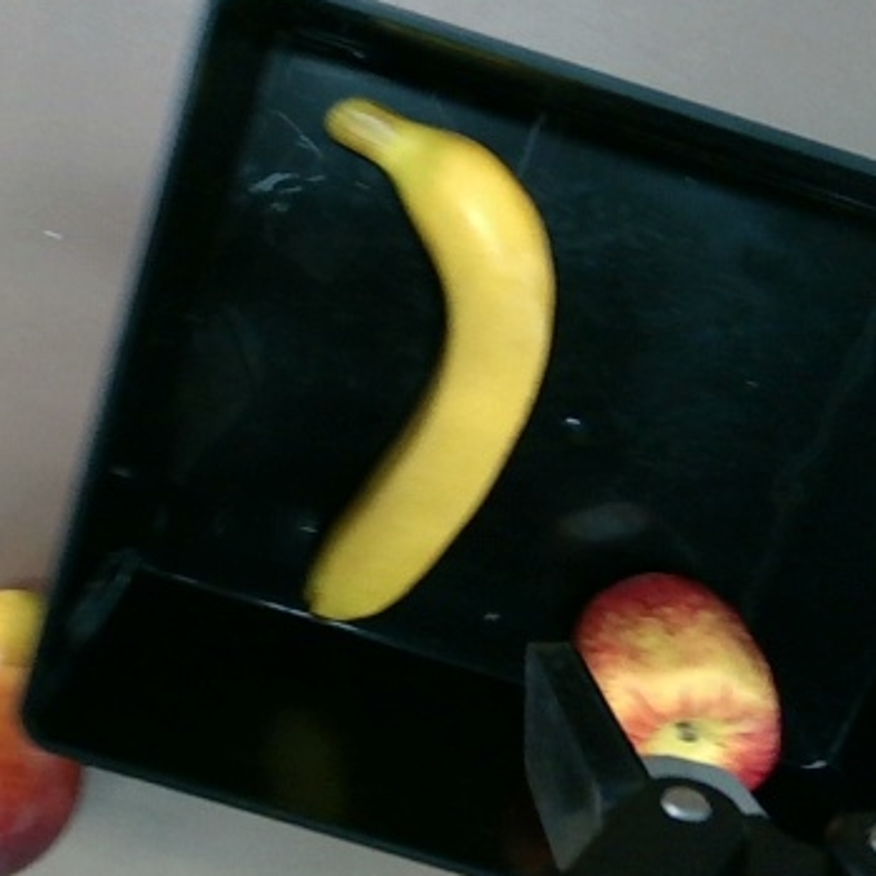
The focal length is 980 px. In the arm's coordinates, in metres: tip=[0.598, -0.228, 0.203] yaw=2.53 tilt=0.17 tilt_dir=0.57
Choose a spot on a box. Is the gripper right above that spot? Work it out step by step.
Box: at (827, 377)
Spot straight below the gripper: (314, 333)
Offset right in the image ≈ 0.190 m
Offset up in the image ≈ -0.018 m
Image right, in the arm's axes = (cos(yaw), sin(yaw)) = (cos(2.53), sin(2.53)) = (-0.819, 0.574)
Image up, in the arm's axes = (-sin(yaw), cos(yaw)) = (-0.574, -0.819)
Move = offset right × image right + offset up × image up = 0.190 × (-0.819, 0.574) + (-0.018) × (-0.574, -0.819) = (-0.145, 0.124) m
New position = tip + move = (0.598, -0.228) + (-0.145, 0.124) = (0.453, -0.104) m
Length of the move = √((-0.145)² + 0.124²) = 0.191 m
Lined up (within 0.02 m)? 0.191 ≥ 0.02, so no
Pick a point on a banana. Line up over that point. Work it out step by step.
Banana: at (475, 217)
Spot straight below the gripper: (314, 333)
Offset right in the image ≈ 0.055 m
Offset up in the image ≈ 0.049 m
Image right, in the arm's axes = (cos(yaw), sin(yaw)) = (cos(2.53), sin(2.53)) = (-0.819, 0.574)
Image up, in the arm's axes = (-sin(yaw), cos(yaw)) = (-0.574, -0.819)
Move = offset right × image right + offset up × image up = 0.055 × (-0.819, 0.574) + 0.049 × (-0.574, -0.819) = (-0.073, -0.009) m
New position = tip + move = (0.598, -0.228) + (-0.073, -0.009) = (0.525, -0.237) m
Length of the move = √((-0.073)² + (-0.009)²) = 0.074 m
Lined up before the move (within 0.02 m)? 0.074 ≥ 0.02, so no
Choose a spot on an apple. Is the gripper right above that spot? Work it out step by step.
Apple: at (681, 668)
Spot straight below the gripper: (314, 333)
Offset right in the image ≈ 0.123 m
Offset up in the image ≈ -0.099 m
Image right, in the arm's axes = (cos(yaw), sin(yaw)) = (cos(2.53), sin(2.53)) = (-0.819, 0.574)
Image up, in the arm's axes = (-sin(yaw), cos(yaw)) = (-0.574, -0.819)
Move = offset right × image right + offset up × image up = 0.123 × (-0.819, 0.574) + (-0.099) × (-0.574, -0.819) = (-0.044, 0.152) m
New position = tip + move = (0.598, -0.228) + (-0.044, 0.152) = (0.554, -0.076) m
Length of the move = √((-0.044)² + 0.152²) = 0.158 m
Lined up (within 0.02 m)? 0.158 ≥ 0.02, so no
